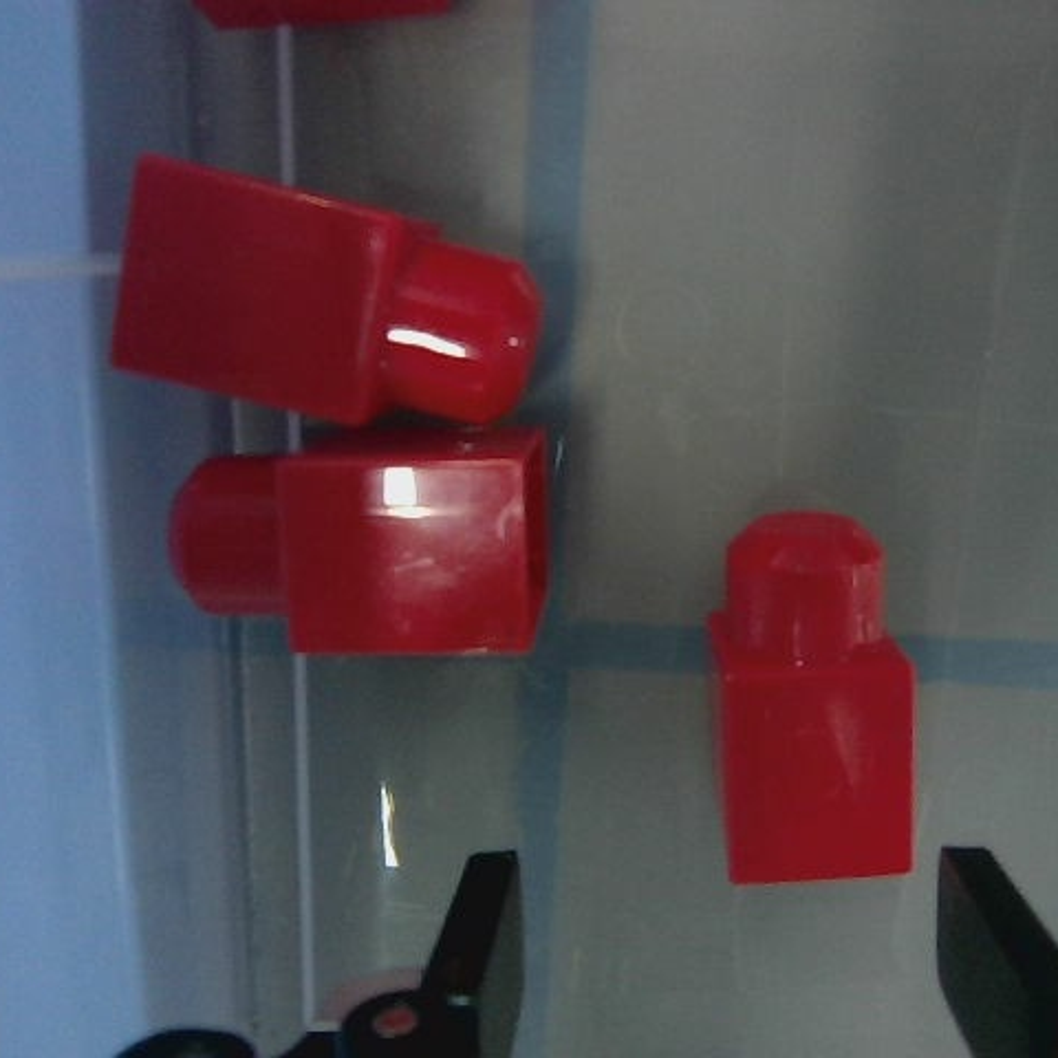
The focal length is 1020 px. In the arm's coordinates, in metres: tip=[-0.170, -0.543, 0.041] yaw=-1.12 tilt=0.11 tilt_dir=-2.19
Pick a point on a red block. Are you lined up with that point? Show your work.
Red block: at (814, 726)
Spot straight below the gripper: (721, 876)
Gap right in the image ≈ 0.014 m
Gap up in the image ≈ 0.025 m
Image right, in the arm's axes = (cos(yaw), sin(yaw)) = (cos(-1.12), sin(-1.12)) = (0.436, -0.900)
Image up, in the arm's axes = (-sin(yaw), cos(yaw)) = (0.900, 0.436)
Move = gap right × image right + gap up × image up = 0.014 × (0.436, -0.900) + 0.025 × (0.900, 0.436) = (0.029, -0.002) m
Goal = tip + move = (-0.170, -0.543) + (0.029, -0.002) = (-0.141, -0.545) m
Distance to move = √(0.029² + (-0.002)²) = 0.029 m
Lined up (within 0.02 m)? 0.029 ≥ 0.02, so no
